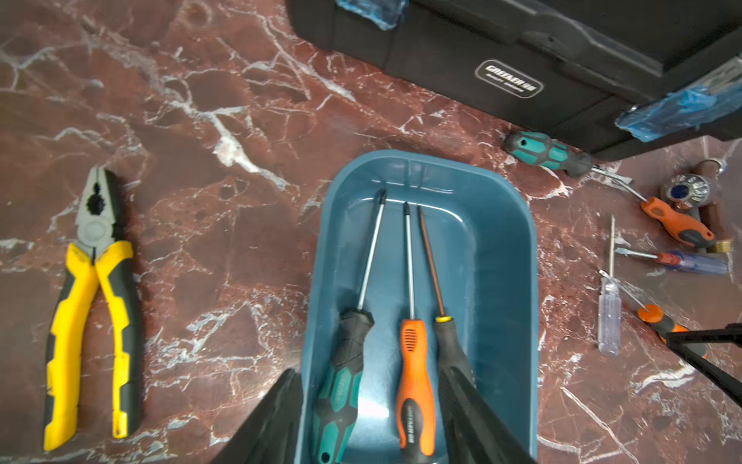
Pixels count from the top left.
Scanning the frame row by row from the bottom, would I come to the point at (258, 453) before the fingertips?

Yes

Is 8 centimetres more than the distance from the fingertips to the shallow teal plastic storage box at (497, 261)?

No

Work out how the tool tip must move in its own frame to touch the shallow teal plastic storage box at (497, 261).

11.3 centimetres right, 3.8 centimetres down, 13.2 centimetres forward

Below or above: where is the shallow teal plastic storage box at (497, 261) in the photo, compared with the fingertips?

Above

